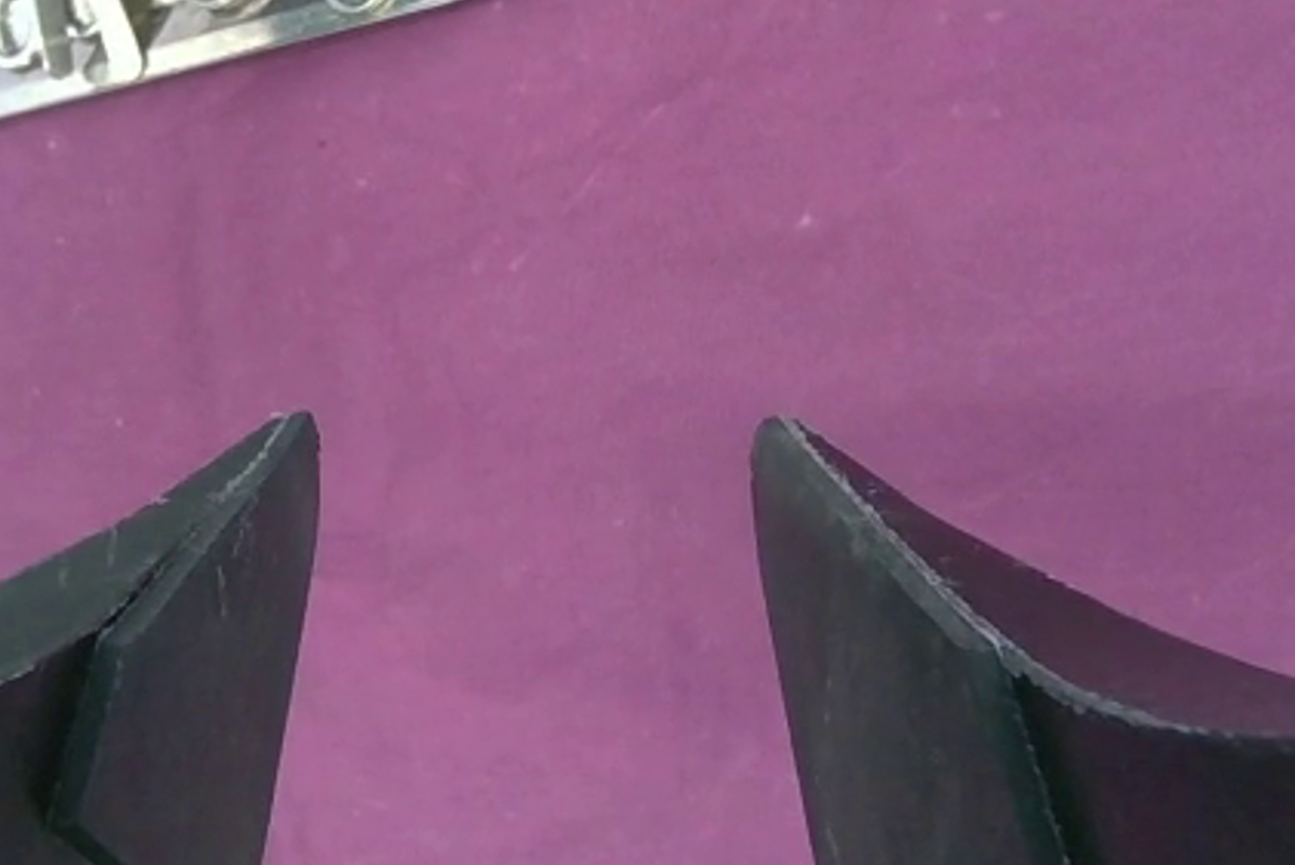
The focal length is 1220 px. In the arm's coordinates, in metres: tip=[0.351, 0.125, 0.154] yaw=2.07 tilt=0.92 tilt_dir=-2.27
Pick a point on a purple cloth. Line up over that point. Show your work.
Purple cloth: pixel (988, 81)
Spot straight below the gripper: (803, 357)
Gap right in the picture: about 0.039 m
Gap up in the picture: about 0.059 m
Picture right, in the arm's axes = (cos(yaw), sin(yaw)) = (cos(2.07), sin(2.07)) = (-0.479, 0.878)
Picture up, in the arm's axes = (-sin(yaw), cos(yaw)) = (-0.878, -0.479)
Move = gap right * picture right + gap up * picture up = 0.039 * (-0.479, 0.878) + 0.059 * (-0.878, -0.479) = (-0.070, 0.006) m
New position = tip + move = (0.351, 0.125) + (-0.070, 0.006) = (0.281, 0.131) m
Distance to move = sqrt((-0.070)^2 + 0.006^2) = 0.070 m
Already lined up (within 0.02 m)? 0.070 >= 0.02, so no
